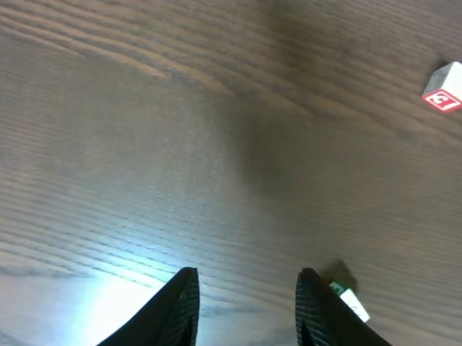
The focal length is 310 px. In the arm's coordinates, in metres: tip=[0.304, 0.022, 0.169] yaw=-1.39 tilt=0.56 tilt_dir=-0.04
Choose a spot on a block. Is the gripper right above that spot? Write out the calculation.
Block: at (452, 85)
Going straight down, the gripper lands at: (215, 230)
Offset right in the picture ~ 0.206 m
Offset up in the picture ~ 0.130 m
Picture right, in the arm's axes = (cos(yaw), sin(yaw)) = (cos(-1.39), sin(-1.39)) = (0.180, -0.984)
Picture up, in the arm's axes = (-sin(yaw), cos(yaw)) = (0.984, 0.180)
Move = offset right * picture right + offset up * picture up = 0.206 * (0.180, -0.984) + 0.130 * (0.984, 0.180) = (0.165, -0.179) m
Target = tip + move = (0.304, 0.022) + (0.165, -0.179) = (0.469, -0.157) m
Distance to move = sqrt(0.165**2 + (-0.179)**2) = 0.243 m
Lined up (within 0.02 m)? 0.243 >= 0.02, so no
